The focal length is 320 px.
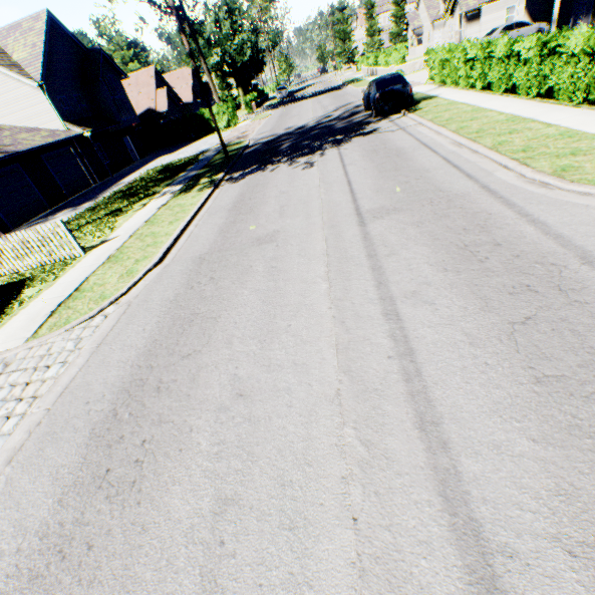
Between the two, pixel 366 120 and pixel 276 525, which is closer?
pixel 276 525

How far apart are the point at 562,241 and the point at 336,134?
13.6 meters

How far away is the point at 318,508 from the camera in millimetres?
2774

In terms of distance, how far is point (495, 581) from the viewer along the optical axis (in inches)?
84.6

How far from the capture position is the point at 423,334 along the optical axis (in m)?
4.07

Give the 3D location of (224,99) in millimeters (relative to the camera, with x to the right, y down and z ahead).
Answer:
(-13396, -36031, 59012)

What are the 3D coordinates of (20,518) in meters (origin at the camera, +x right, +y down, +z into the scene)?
(-3.00, 2.39, 3.39)

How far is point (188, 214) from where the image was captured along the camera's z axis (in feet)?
36.6

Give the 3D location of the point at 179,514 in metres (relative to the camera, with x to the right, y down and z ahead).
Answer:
(-1.13, 2.07, 3.02)

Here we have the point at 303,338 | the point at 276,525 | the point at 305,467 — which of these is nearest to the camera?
the point at 276,525

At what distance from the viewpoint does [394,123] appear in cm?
1476

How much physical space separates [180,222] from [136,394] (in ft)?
24.3

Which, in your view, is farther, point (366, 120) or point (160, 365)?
point (366, 120)

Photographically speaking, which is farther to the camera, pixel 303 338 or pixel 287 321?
pixel 287 321

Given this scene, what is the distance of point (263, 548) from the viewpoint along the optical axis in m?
2.63

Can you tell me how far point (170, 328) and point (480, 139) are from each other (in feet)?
32.3

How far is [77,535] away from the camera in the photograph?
3092 millimetres

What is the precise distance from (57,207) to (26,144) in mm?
3789

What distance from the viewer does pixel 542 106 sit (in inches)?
414

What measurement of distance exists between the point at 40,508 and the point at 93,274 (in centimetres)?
667

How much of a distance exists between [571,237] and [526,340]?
2.44 m

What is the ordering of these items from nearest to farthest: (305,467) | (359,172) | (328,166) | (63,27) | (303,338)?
(305,467), (303,338), (359,172), (328,166), (63,27)

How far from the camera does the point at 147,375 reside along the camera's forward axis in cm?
479
